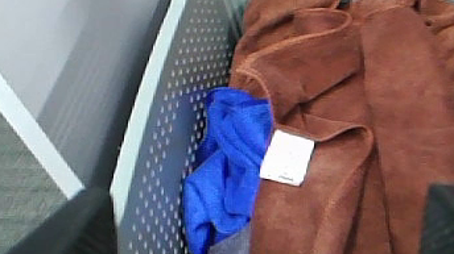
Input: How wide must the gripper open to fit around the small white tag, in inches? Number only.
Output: 1.1
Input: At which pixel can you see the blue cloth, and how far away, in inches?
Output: (221, 173), 17.7 in
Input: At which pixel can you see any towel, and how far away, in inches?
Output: (368, 173), 15.7 in
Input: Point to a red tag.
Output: Not in frame.
